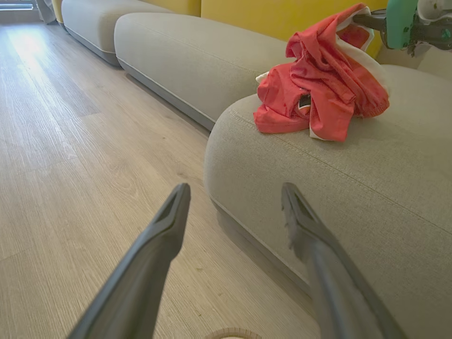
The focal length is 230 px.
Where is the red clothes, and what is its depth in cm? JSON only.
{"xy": [318, 84], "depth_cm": 36.1}
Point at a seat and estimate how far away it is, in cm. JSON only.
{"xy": [413, 179], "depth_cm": 31.9}
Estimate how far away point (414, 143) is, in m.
0.37
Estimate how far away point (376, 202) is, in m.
0.31
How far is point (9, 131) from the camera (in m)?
0.86
